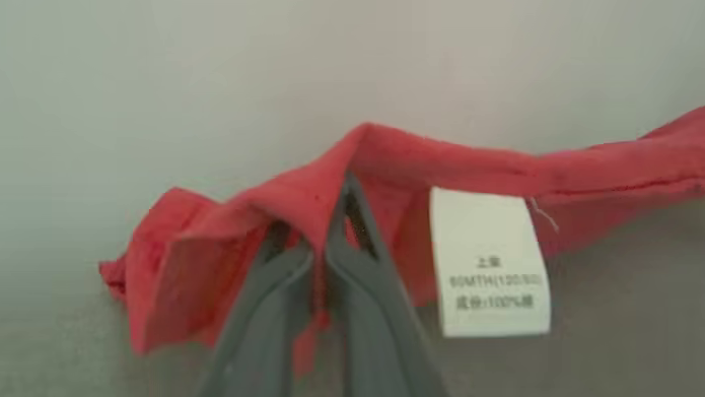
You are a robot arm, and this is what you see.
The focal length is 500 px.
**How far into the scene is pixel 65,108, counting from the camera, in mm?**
Close to 260 mm.

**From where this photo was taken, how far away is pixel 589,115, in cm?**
The camera is 50 cm from pixel 589,115.

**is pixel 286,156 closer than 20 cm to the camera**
nope

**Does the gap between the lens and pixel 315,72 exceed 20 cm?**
yep

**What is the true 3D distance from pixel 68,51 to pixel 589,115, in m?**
Around 0.46 m.

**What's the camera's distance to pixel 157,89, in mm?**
Its depth is about 280 mm.

